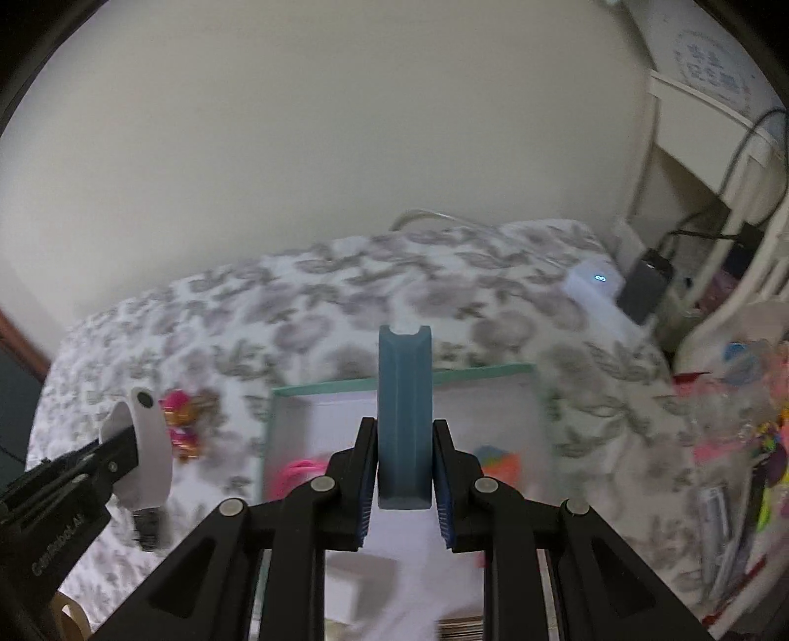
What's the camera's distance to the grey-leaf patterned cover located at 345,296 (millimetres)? ~344mm
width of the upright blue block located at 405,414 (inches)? ~0.7in
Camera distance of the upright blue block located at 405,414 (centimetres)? ~9.8cm
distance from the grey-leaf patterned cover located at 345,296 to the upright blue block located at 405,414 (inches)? ~10.5in
